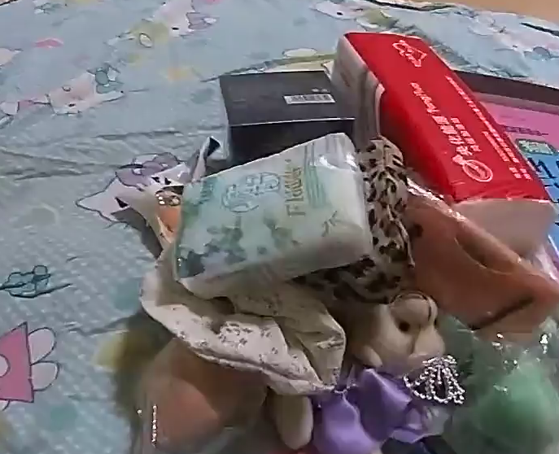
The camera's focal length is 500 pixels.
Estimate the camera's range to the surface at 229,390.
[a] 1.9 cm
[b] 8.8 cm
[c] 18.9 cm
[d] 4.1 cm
c
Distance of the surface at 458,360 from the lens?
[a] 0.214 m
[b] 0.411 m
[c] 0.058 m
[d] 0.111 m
a
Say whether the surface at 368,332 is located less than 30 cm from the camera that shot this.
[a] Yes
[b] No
a
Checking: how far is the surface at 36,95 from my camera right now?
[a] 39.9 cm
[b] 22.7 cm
a
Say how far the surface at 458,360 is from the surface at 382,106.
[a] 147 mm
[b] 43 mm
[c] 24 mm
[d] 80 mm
a
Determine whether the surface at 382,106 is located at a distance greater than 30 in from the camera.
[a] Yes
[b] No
b
